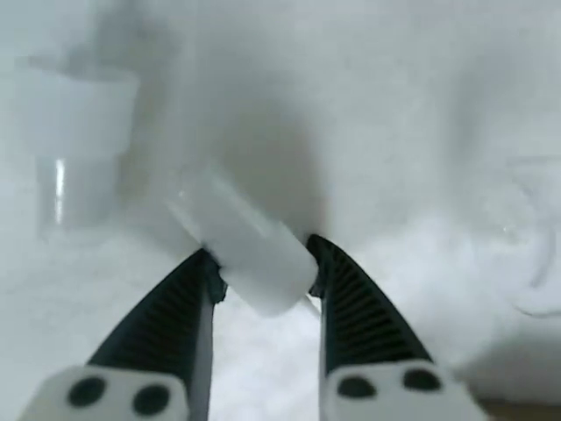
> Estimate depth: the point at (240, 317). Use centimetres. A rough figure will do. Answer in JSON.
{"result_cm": 13}
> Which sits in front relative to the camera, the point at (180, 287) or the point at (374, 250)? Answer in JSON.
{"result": "point at (180, 287)"}
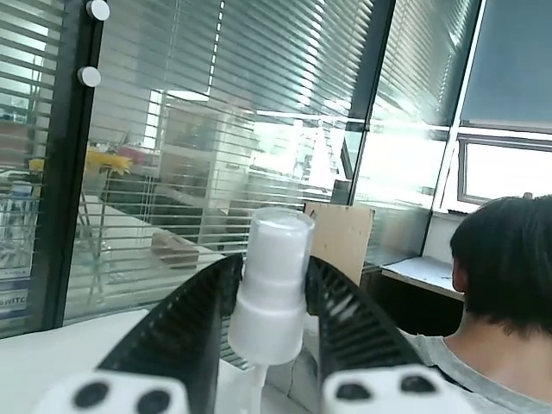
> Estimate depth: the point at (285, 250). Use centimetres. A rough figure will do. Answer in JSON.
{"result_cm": 12}
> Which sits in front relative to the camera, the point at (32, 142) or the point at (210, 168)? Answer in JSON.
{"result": "point at (32, 142)"}
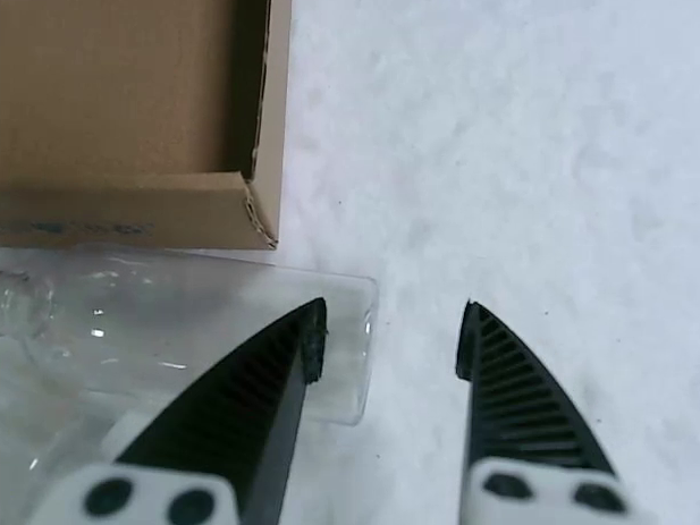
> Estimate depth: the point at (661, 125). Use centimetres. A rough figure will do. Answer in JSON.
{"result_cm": 19}
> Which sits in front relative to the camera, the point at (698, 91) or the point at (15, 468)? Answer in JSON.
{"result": "point at (15, 468)"}
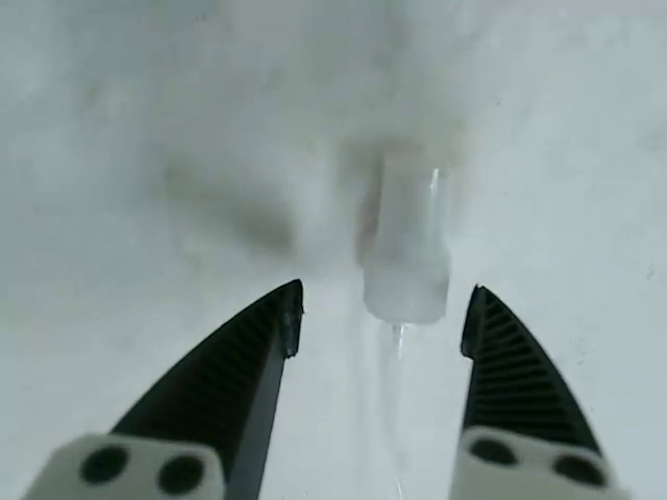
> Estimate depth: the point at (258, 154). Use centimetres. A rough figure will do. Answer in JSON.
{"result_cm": 14}
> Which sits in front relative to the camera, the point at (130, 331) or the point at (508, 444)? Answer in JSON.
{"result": "point at (508, 444)"}
